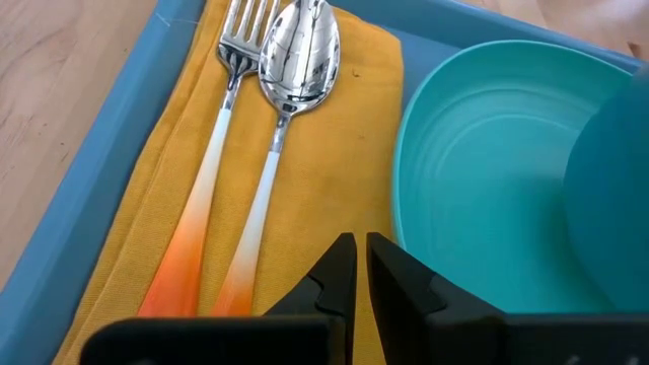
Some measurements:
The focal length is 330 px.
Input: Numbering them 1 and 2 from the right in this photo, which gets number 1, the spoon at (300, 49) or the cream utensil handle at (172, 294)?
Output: the spoon
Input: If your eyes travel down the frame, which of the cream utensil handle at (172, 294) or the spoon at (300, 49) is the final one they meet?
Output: the cream utensil handle
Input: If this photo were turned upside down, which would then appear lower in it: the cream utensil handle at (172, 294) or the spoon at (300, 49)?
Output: the spoon
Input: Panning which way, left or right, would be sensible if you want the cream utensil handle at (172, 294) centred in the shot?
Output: left
